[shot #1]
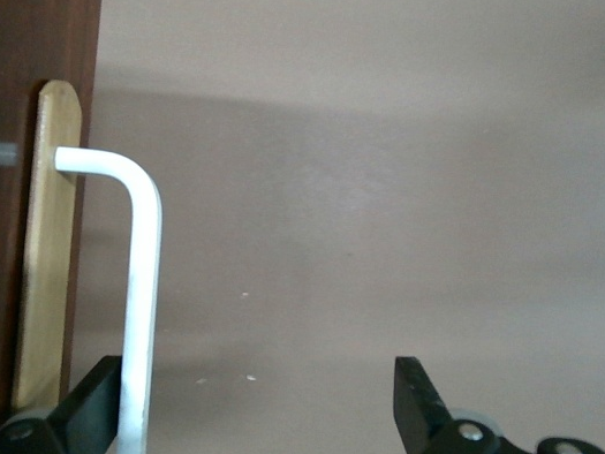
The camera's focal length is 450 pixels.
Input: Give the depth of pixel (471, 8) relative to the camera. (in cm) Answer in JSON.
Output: {"result_cm": 33.0}
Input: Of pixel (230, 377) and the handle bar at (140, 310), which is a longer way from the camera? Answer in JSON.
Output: {"result": "pixel (230, 377)"}
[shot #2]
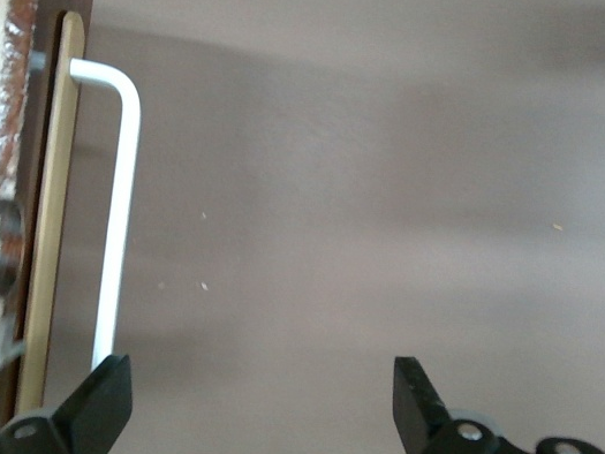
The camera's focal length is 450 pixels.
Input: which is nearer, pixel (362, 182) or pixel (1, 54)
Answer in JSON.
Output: {"result": "pixel (1, 54)"}
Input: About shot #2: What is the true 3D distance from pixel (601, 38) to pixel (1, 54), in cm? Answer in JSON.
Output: {"result_cm": 47.4}
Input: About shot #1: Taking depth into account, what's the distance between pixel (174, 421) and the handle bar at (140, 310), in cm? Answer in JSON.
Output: {"result_cm": 19.3}
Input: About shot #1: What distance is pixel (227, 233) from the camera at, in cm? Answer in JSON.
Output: {"result_cm": 29.8}
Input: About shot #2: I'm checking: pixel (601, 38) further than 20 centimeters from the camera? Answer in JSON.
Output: {"result": true}
